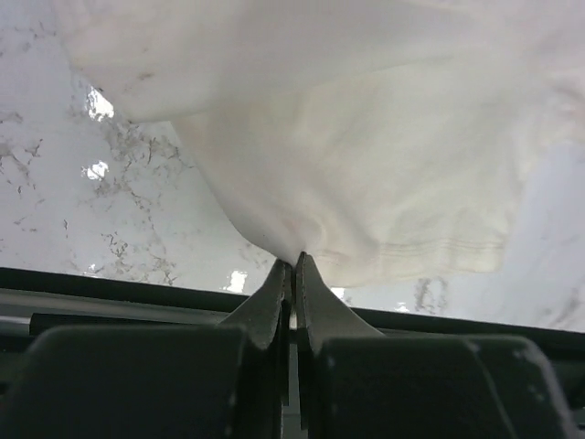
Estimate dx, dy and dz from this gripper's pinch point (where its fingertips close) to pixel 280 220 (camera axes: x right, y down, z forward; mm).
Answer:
(-7, -19, 24)

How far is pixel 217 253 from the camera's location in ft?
0.591

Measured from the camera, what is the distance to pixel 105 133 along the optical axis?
13.9cm

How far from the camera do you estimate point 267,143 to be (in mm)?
157

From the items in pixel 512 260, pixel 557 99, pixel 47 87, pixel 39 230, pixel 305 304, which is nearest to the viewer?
pixel 305 304

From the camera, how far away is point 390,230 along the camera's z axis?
0.194m

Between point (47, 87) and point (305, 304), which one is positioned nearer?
point (305, 304)

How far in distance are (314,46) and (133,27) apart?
0.212 ft

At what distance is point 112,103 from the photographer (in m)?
0.134

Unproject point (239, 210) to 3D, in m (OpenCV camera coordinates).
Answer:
(-0.027, -0.005, 0.168)

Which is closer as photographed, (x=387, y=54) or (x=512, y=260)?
(x=387, y=54)

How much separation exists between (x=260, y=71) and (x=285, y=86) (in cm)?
1.2

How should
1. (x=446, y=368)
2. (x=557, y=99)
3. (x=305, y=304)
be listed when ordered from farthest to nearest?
1. (x=557, y=99)
2. (x=305, y=304)
3. (x=446, y=368)

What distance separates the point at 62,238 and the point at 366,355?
16.6 cm

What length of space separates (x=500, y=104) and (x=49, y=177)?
205 mm

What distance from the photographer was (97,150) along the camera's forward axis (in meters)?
0.141

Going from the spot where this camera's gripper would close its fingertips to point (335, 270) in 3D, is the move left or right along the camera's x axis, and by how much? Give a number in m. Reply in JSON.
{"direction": "right", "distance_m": 0.023}

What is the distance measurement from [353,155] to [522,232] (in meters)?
0.135

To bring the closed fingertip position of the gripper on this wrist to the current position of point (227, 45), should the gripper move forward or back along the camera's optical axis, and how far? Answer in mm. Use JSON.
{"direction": "back", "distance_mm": 19}

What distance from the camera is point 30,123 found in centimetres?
13.1

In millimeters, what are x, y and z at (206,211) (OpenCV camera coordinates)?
(-43, -4, 167)

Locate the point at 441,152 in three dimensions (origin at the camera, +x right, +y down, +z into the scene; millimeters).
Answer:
(71, -34, 178)

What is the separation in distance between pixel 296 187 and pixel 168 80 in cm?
7.0

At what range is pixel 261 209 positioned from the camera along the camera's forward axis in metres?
0.169

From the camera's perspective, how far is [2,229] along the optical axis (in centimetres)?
14.9

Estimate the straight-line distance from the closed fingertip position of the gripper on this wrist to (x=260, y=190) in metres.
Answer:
0.039

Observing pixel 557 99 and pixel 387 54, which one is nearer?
pixel 387 54
